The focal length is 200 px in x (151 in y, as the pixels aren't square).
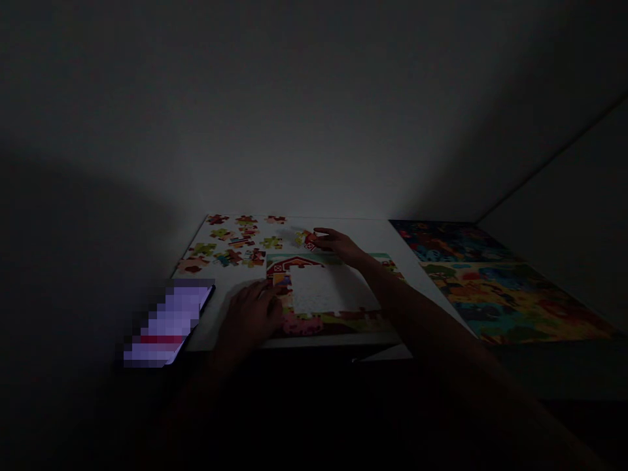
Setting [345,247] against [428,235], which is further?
[428,235]

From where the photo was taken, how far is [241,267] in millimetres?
441

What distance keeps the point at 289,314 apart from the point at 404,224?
21.29 inches

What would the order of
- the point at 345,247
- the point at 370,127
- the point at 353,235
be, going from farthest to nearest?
1. the point at 370,127
2. the point at 353,235
3. the point at 345,247

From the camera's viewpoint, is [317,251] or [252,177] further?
[252,177]

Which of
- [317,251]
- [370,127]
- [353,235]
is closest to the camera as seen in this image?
[317,251]

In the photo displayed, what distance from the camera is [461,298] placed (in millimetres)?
462

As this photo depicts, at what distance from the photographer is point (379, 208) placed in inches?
27.99

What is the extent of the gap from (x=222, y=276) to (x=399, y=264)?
1.379 ft

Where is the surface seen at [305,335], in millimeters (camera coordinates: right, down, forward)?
(-15, 220, 337)

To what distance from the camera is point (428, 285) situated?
477mm

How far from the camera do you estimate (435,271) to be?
1.717ft

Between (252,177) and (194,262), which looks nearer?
(194,262)

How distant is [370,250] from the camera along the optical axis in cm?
56.7

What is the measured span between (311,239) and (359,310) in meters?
0.22

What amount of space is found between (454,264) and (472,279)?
0.06m

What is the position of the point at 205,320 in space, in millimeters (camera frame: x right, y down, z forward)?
(-183, 190, 329)

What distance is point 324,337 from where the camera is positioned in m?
0.34

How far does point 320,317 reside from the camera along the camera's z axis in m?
0.37

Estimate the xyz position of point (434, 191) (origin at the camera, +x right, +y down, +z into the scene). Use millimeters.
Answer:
(408, -198, 728)

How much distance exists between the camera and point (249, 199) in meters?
0.64

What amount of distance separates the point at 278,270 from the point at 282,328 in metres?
0.15

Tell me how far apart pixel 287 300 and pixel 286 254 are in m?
0.15
